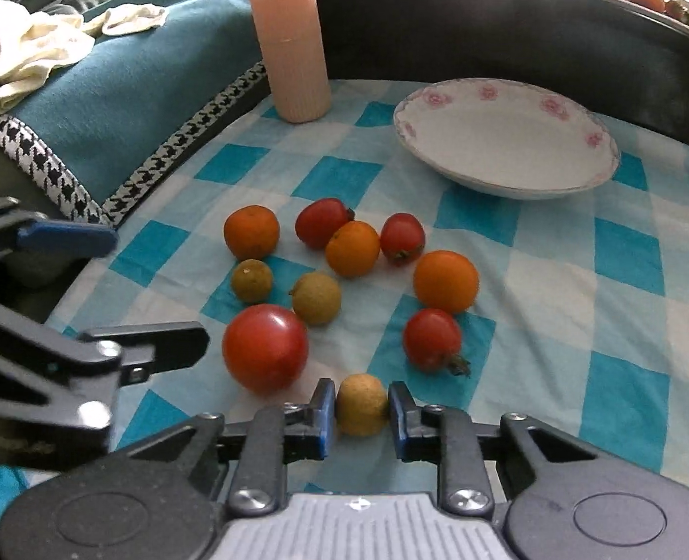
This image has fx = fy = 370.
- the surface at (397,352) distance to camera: 18.3 centimetres
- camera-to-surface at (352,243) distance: 20.2 centimetres
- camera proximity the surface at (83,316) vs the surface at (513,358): the surface at (513,358)
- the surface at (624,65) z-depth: 23.1 centimetres
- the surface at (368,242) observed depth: 20.3 centimetres
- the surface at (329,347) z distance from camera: 19.1 centimetres
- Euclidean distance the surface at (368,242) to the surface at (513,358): 9.8 centimetres
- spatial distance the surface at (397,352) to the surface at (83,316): 23.1 centimetres
